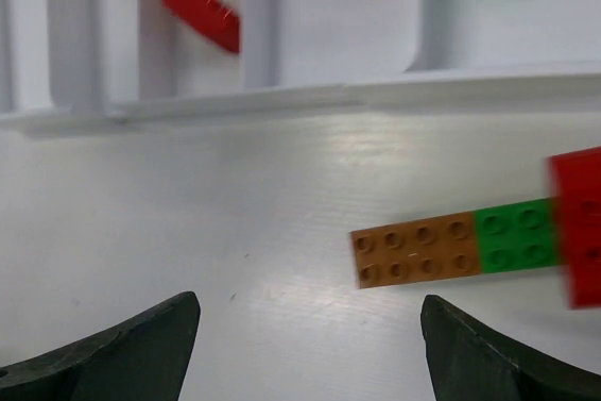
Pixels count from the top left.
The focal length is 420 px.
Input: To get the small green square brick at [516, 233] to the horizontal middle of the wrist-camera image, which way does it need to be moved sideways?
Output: left
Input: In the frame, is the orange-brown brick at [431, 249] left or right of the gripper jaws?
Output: right
